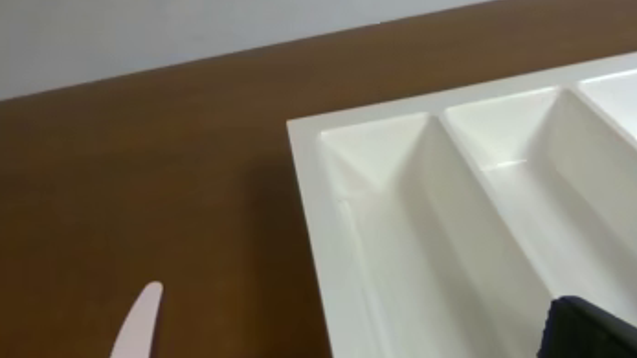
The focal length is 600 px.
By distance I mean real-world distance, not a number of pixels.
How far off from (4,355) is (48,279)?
56mm

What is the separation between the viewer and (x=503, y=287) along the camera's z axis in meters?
0.30

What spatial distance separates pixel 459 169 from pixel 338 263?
0.335 feet

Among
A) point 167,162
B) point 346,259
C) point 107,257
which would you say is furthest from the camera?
point 167,162

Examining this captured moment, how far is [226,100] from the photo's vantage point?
527 mm

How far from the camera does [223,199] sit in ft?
1.35

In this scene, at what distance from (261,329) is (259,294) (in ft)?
0.08

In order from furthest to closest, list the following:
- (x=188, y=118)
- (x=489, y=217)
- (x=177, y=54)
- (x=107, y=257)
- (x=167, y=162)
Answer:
(x=177, y=54) → (x=188, y=118) → (x=167, y=162) → (x=107, y=257) → (x=489, y=217)

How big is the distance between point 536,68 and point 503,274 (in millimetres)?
256

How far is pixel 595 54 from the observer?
50.2 cm

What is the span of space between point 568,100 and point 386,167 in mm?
118

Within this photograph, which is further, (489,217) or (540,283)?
(489,217)

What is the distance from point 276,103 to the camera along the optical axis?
1.677 ft

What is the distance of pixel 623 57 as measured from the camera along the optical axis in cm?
39.3

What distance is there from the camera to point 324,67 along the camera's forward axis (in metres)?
0.56

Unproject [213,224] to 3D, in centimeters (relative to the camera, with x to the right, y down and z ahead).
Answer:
(-6.9, 3.0, 39.2)

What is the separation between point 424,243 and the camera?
0.35 m

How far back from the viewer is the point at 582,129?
366mm

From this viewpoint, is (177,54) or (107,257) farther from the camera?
(177,54)

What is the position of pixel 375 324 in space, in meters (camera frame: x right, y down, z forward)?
(0.028, 0.072, 0.313)

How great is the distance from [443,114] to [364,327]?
0.17 m

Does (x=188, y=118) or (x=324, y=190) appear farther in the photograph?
(x=188, y=118)

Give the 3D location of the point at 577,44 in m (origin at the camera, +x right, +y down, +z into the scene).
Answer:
(0.219, -0.115, 0.518)
